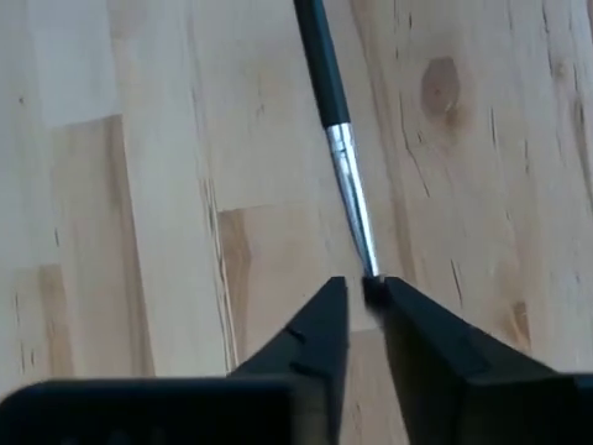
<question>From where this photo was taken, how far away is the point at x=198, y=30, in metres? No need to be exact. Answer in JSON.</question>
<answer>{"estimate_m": 0.20}</answer>
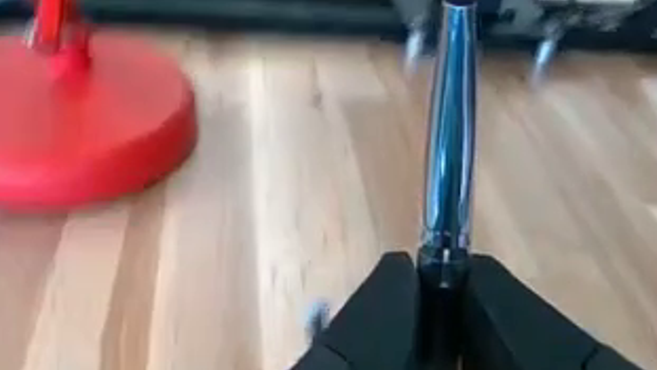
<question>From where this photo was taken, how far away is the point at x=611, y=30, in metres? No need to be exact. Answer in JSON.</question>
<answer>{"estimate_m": 0.54}</answer>
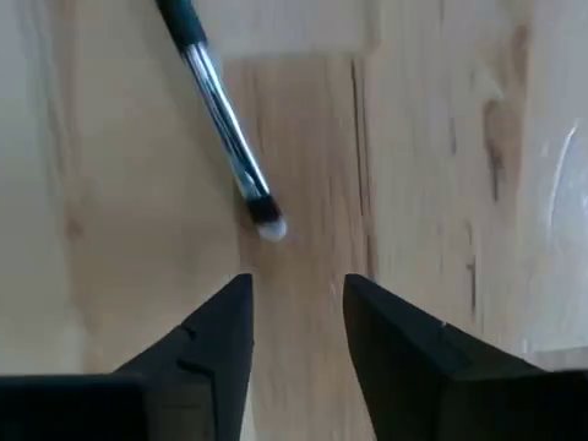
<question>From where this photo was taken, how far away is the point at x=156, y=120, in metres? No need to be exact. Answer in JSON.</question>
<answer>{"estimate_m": 0.11}</answer>
